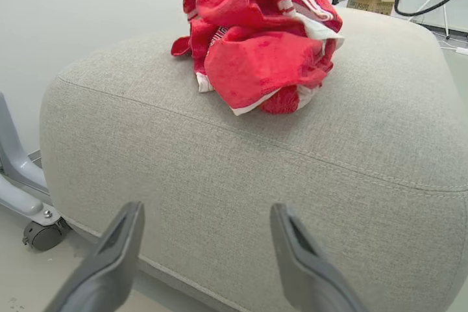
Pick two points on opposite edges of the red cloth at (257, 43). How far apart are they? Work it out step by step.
True size ~ 19.5 cm
Opposite edges: (174, 43), (340, 43)
Apparent size = 340 - 174 = 166 px
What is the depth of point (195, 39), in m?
0.347
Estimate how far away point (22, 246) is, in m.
0.594
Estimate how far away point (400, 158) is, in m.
0.284
